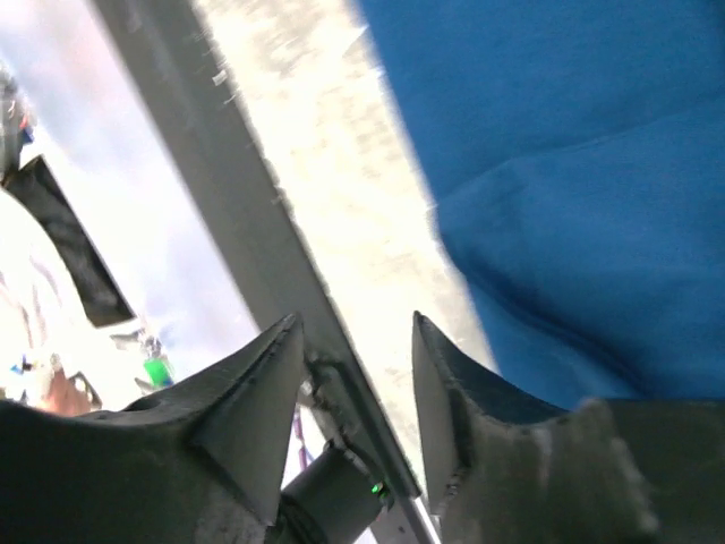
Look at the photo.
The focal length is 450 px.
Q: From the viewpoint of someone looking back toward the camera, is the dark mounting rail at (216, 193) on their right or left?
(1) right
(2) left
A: (1)
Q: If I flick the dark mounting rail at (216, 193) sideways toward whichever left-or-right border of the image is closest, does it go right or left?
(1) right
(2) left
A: (2)
